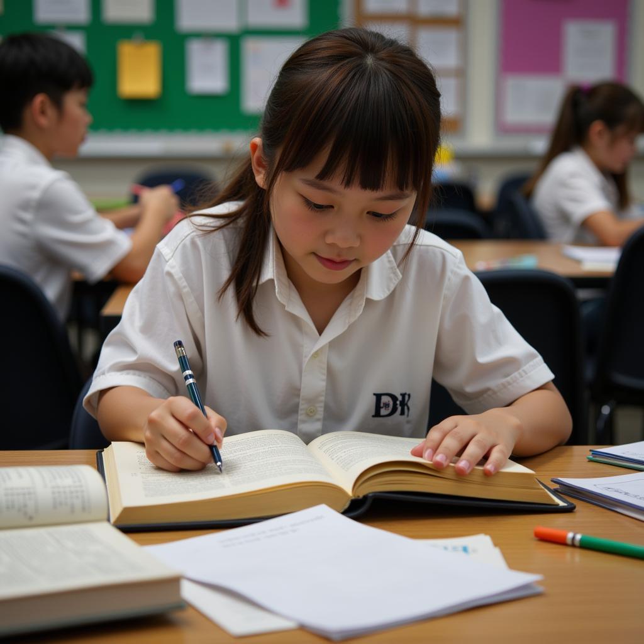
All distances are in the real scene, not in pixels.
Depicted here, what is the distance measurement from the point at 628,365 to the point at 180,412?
1575mm

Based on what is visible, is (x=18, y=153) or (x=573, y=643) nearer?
(x=573, y=643)

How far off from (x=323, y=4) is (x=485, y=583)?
4.99 m

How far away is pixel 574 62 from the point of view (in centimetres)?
544

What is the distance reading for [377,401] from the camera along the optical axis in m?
1.32

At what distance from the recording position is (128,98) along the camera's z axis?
5117 mm

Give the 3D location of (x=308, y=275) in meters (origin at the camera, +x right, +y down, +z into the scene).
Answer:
(-0.02, -0.07, 1.30)

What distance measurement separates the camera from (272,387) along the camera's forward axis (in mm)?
1301

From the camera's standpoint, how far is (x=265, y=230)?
129 cm

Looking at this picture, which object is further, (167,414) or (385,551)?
(167,414)

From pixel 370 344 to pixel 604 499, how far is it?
482 millimetres

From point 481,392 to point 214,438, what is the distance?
1.71 ft

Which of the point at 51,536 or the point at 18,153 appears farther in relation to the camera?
the point at 18,153

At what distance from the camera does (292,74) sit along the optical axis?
1.15 m

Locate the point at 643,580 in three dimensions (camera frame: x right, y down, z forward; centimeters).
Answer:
(28, 22, 75)

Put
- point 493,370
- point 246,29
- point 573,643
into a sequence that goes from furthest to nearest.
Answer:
point 246,29 > point 493,370 > point 573,643

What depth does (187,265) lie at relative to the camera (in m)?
1.26

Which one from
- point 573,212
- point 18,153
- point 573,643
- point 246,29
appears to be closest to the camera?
point 573,643

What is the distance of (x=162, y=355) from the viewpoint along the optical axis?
3.97ft

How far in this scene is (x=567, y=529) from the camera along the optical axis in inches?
33.9

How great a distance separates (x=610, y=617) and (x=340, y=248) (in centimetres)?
59

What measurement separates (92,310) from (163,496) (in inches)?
109

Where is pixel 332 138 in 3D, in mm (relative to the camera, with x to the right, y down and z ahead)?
(13, -226, 1059)
